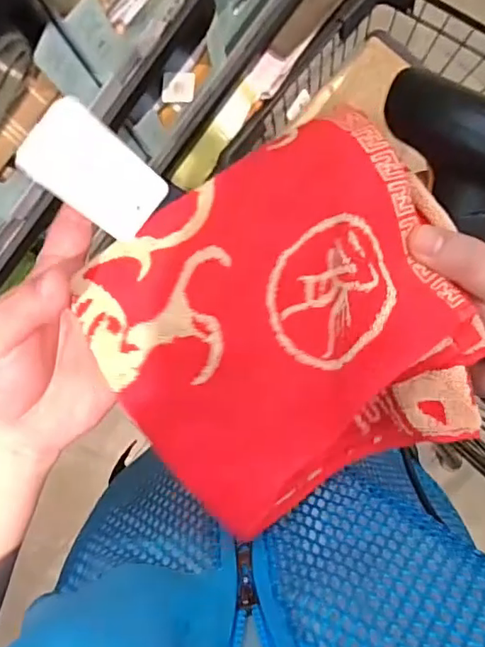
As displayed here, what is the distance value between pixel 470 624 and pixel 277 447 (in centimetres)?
11.6

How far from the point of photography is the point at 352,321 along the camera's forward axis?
0.258 meters

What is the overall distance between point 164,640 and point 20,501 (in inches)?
5.69

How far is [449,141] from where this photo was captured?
0.304 m

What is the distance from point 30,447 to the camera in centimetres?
31.1

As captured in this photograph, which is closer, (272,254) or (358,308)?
(358,308)

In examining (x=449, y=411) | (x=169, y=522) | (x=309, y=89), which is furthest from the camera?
(x=309, y=89)

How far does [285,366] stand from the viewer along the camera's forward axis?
283mm

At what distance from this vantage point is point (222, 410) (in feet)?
0.919

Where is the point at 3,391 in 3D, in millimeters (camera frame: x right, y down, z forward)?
(-127, 38, 284)

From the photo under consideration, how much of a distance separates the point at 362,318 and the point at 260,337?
5.6 cm

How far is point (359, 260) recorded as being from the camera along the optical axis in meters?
0.260

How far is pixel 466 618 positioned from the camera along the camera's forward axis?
0.737ft

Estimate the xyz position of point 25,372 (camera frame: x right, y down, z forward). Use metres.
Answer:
(-0.115, 0.028, 0.285)

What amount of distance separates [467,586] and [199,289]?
0.192 meters

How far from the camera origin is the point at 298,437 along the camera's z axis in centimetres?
27.8

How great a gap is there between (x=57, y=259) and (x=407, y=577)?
250 millimetres

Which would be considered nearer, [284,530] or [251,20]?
[284,530]

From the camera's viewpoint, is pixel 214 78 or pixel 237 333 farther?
pixel 214 78

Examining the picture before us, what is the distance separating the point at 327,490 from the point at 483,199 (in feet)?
0.606

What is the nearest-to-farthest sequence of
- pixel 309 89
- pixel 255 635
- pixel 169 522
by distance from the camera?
pixel 255 635 < pixel 169 522 < pixel 309 89

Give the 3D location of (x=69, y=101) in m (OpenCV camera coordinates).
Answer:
(-0.090, -0.113, 0.291)

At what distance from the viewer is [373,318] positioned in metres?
0.252
